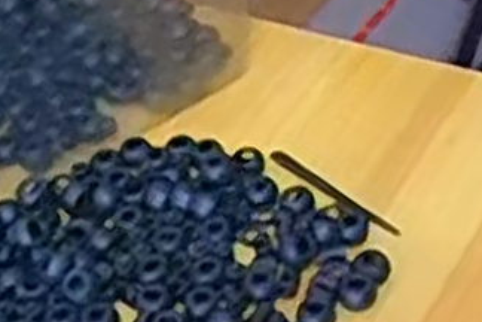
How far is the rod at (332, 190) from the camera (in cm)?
57.9
